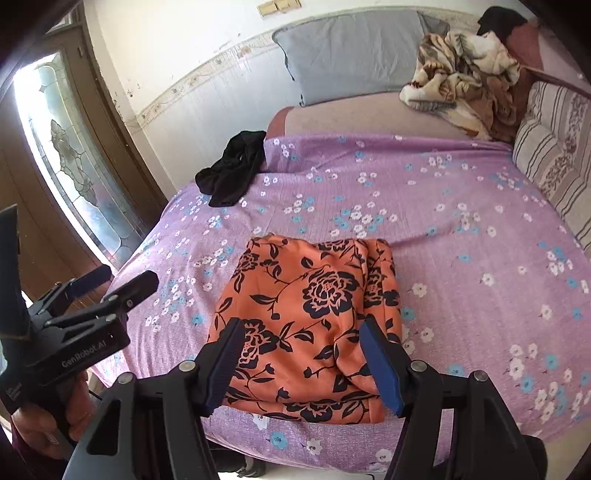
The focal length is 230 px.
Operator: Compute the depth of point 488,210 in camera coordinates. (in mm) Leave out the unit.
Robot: 326
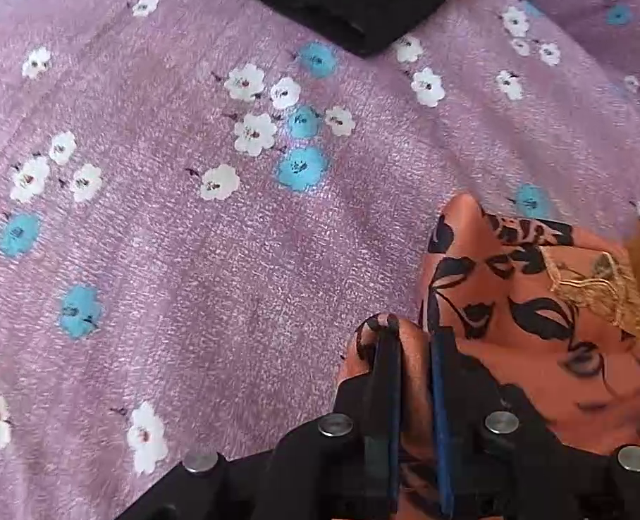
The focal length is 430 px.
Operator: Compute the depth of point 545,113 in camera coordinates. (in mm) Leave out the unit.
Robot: 251
